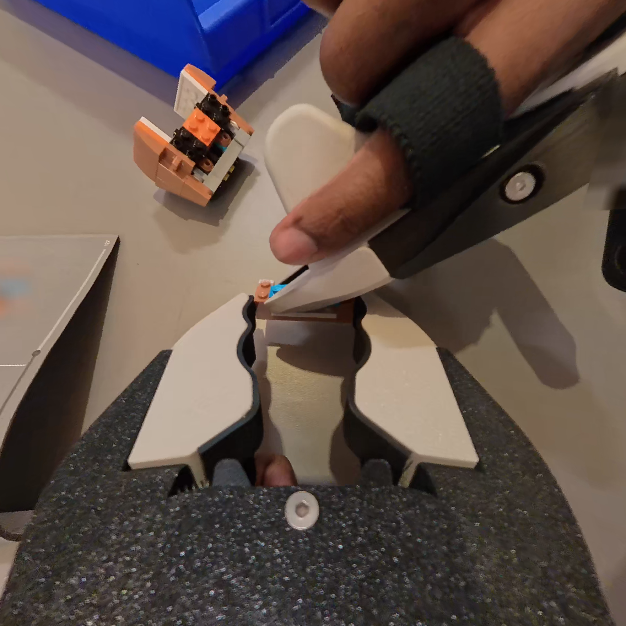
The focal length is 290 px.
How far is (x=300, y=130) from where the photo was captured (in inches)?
3.39

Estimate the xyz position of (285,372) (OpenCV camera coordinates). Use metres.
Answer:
(-0.016, 0.035, 0.165)

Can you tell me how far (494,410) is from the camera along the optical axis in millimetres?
73

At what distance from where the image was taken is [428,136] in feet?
0.219

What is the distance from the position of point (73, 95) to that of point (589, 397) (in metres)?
0.421

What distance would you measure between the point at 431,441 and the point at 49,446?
18.5 cm

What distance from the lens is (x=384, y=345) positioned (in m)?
0.093

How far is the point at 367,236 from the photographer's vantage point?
90mm

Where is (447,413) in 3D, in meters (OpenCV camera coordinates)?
(0.033, 0.025, 0.072)

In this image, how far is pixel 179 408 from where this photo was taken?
0.071 m

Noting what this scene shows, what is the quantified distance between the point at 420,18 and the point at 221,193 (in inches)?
6.47

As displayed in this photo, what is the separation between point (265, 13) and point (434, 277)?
0.226 m

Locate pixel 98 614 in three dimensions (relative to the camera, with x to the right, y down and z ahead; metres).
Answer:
(-0.029, 0.041, 0.038)

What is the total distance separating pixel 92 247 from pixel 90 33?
0.225m

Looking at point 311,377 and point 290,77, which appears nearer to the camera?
point 311,377

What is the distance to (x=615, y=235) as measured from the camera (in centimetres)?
12.4

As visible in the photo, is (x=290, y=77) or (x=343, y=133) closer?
(x=343, y=133)

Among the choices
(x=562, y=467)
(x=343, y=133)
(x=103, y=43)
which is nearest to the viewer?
(x=343, y=133)

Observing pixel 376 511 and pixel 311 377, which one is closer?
pixel 376 511

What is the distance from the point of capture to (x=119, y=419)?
2.68 inches

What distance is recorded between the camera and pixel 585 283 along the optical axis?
0.652 feet

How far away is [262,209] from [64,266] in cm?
12.6

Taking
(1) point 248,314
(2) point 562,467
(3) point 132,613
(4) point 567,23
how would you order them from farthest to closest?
1. (2) point 562,467
2. (1) point 248,314
3. (4) point 567,23
4. (3) point 132,613
